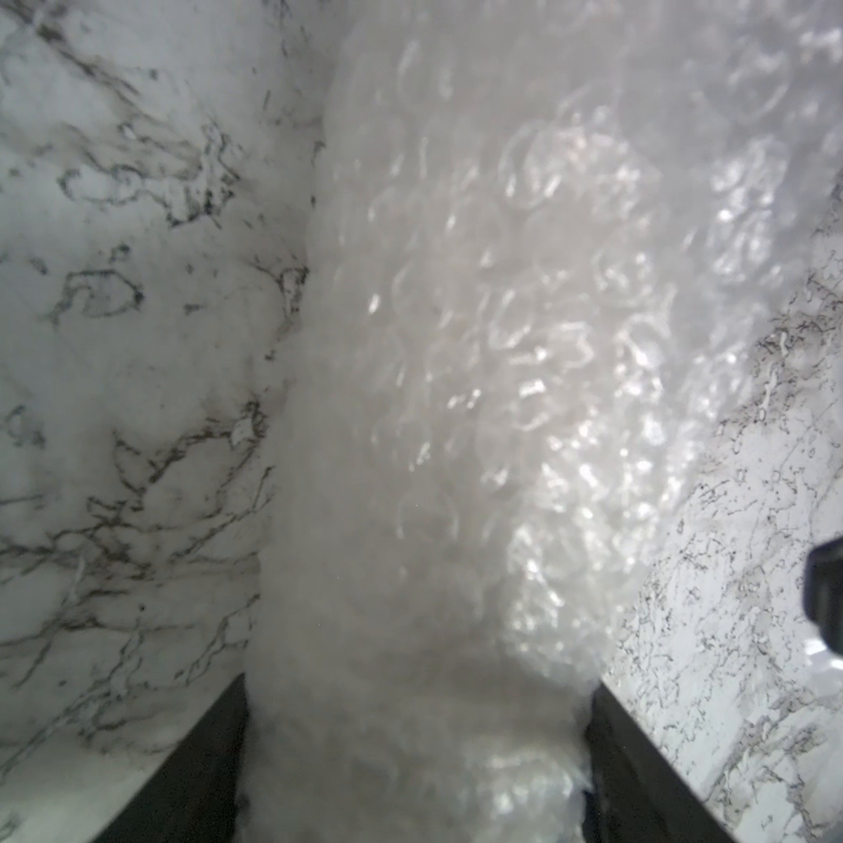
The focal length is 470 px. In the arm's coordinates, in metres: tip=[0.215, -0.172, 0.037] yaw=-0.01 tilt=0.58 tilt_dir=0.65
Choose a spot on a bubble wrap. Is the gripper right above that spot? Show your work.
Bubble wrap: pixel (579, 165)
Where the gripper would land: (351, 628)
Gap right in the image: about 0.008 m
Gap up in the image: about 0.085 m
Image right, in the arm's axes = (cos(yaw), sin(yaw)) = (cos(-0.01), sin(-0.01)) = (1.000, -0.010)
Image up, in the arm's axes = (-sin(yaw), cos(yaw)) = (0.010, 1.000)
Move = gap right * image right + gap up * image up = 0.008 * (1.000, -0.010) + 0.085 * (0.010, 1.000) = (0.009, 0.085) m
Goal = tip + move = (0.215, -0.172) + (0.009, 0.085) = (0.224, -0.087) m
Distance to move = sqrt(0.009^2 + 0.085^2) = 0.085 m
Lined up (within 0.02 m)? 0.085 >= 0.02, so no
